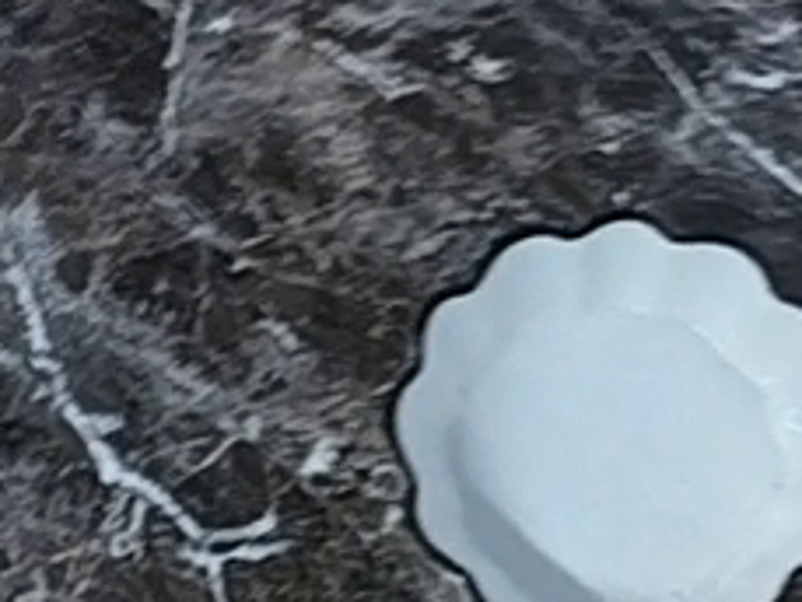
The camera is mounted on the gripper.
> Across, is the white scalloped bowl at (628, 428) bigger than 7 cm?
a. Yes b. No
a
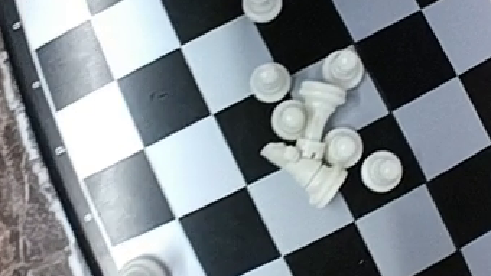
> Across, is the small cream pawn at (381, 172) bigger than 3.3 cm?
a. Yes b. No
b
